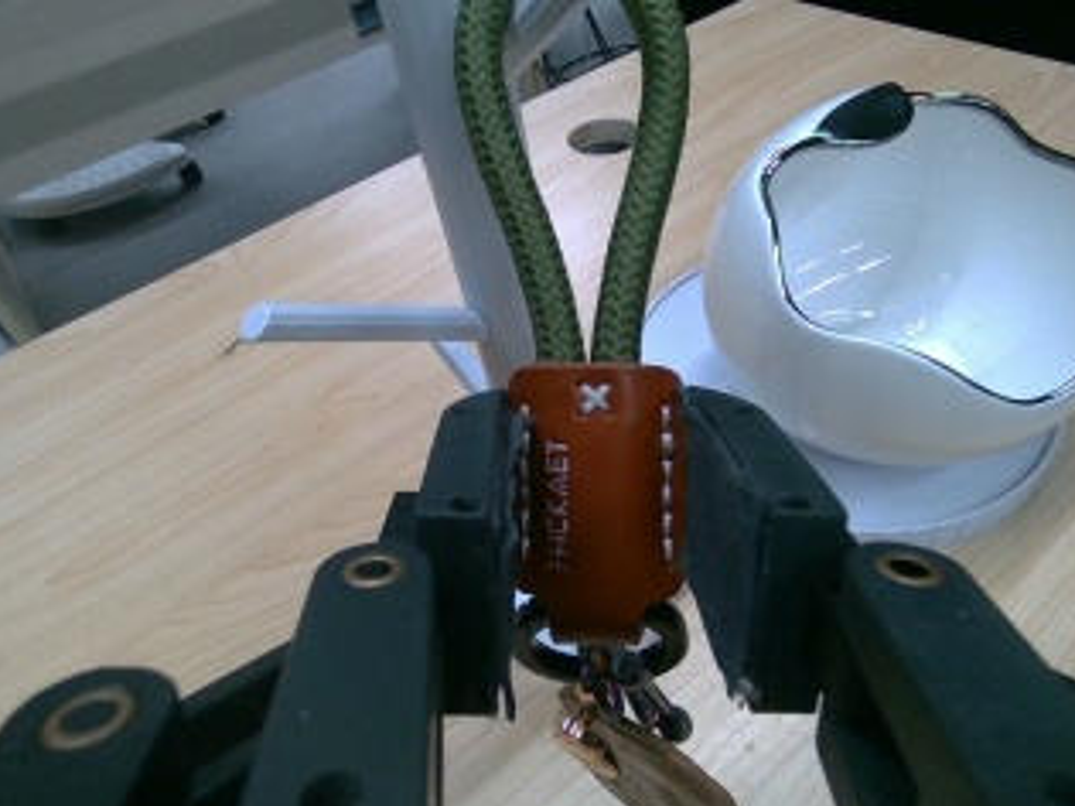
Is the brown leather tag too wide relative to a 4 centimetres gripper opening? (Y/N)
Answer:
N
Can you tell me if the short white peg is right or left of the brown leather tag in this shot?
Answer:
left
If the robot picked up the brown leather tag and carried it over to the short white peg, would it move up or down in the image?
Answer:
up
